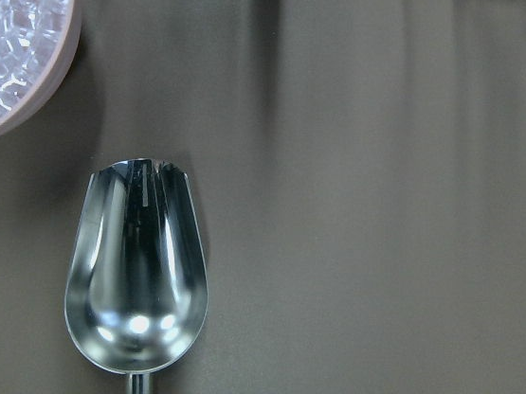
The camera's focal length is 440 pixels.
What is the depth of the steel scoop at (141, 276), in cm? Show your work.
Physical span ≈ 9.5 cm
Edge pixels: (68, 276), (205, 276)
Span in the image = 205 − 68 = 137 px
Depth = focal length × physical span ÷ span in the image = 440 × 9.5 ÷ 137 = 30.5 cm
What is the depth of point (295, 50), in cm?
34.7
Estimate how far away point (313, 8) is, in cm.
34.8
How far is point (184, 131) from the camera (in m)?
0.342
